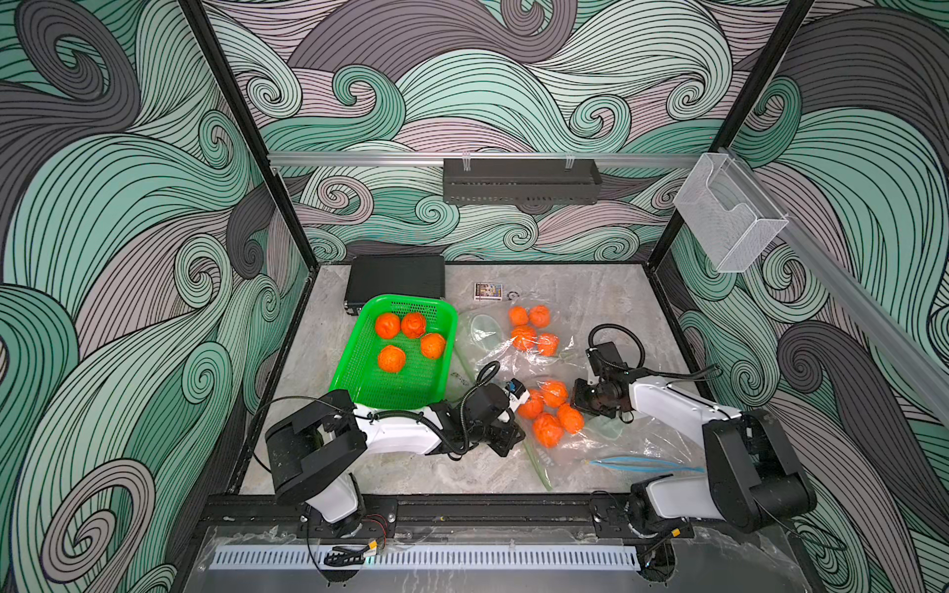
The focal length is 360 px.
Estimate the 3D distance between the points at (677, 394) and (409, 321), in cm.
65.6
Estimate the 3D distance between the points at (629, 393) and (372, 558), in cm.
59.2
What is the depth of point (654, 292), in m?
1.176
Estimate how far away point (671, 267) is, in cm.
117.9
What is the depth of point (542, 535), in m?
0.740
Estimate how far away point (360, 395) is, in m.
0.929
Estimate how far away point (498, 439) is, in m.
0.731
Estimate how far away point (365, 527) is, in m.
0.735
